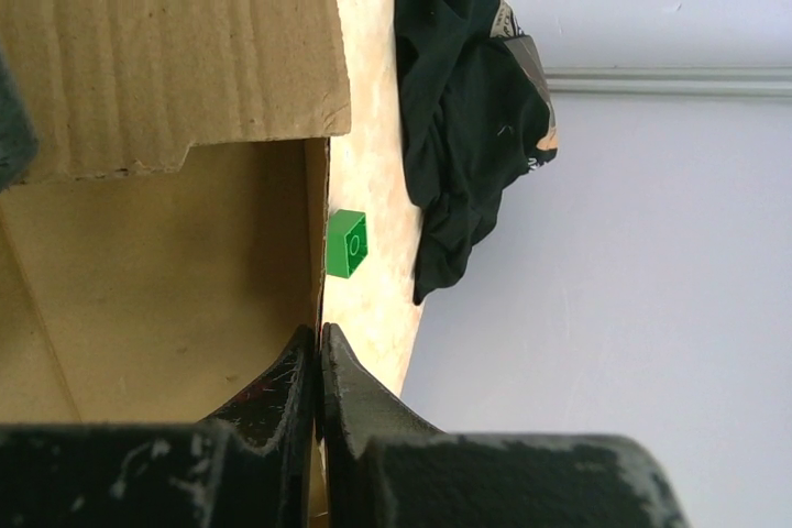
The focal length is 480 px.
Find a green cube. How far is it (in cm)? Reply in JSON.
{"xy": [345, 252], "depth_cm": 28.9}
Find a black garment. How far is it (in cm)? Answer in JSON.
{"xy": [475, 109], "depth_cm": 46.2}
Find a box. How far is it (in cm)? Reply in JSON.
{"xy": [92, 297], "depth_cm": 15.2}
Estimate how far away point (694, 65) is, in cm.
60.6
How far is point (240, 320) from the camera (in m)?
0.172
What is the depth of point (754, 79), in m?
0.582
